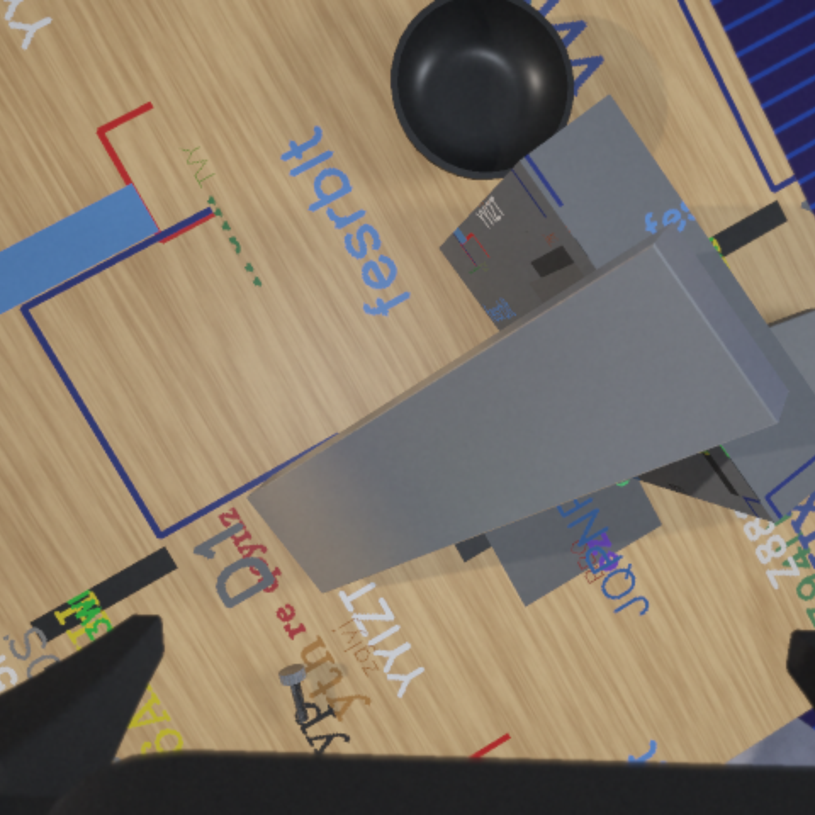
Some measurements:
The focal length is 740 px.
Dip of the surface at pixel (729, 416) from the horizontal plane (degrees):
48°
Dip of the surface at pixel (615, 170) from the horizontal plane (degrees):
0°
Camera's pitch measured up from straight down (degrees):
7°
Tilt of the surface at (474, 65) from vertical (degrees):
89°
